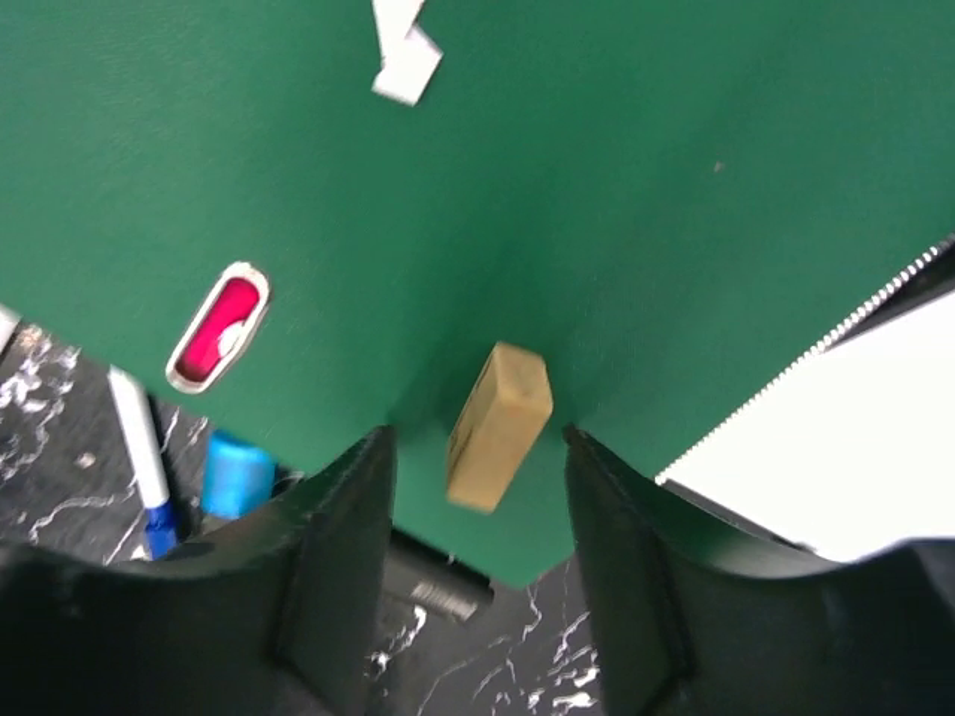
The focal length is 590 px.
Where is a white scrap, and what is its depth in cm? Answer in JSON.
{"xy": [403, 52], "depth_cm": 10.6}
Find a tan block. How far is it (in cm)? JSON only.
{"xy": [499, 424], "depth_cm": 12.5}
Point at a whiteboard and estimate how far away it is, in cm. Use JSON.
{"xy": [834, 403], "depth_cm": 17.3}
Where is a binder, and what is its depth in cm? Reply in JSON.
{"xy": [597, 179], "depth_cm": 12.0}
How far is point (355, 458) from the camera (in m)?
0.121
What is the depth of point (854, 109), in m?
0.115
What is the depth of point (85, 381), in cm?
22.0
